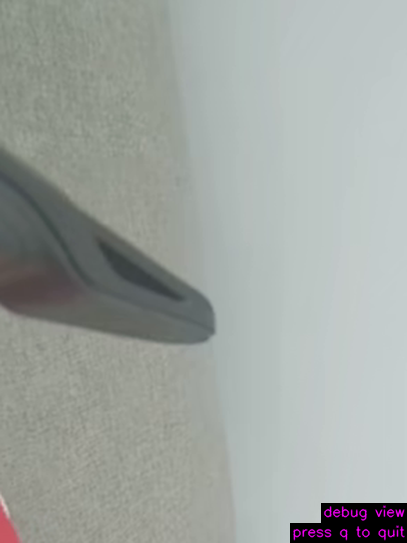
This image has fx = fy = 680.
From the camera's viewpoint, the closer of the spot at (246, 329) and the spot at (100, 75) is the spot at (100, 75).
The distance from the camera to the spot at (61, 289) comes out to 8.2 cm.
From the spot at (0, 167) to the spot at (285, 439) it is 55.1 cm.
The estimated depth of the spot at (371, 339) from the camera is 54.7 cm.
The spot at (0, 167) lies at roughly 7.6 cm from the camera.
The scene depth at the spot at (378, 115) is 53.4 cm.
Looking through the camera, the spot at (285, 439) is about 59.6 cm away.
